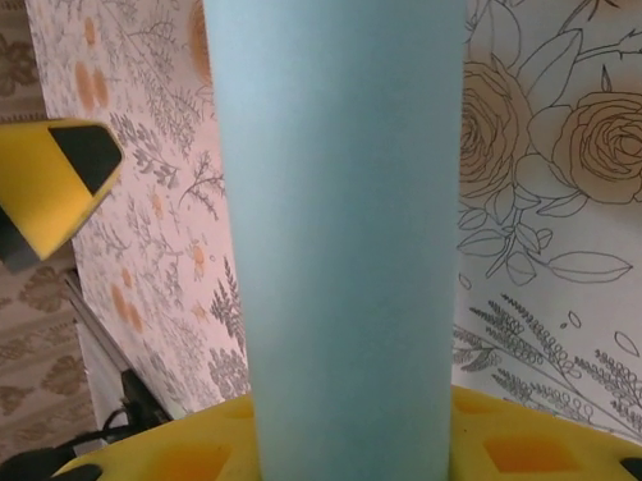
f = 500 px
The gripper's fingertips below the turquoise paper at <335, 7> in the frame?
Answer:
yes
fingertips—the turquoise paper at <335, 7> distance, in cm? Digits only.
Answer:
7.5
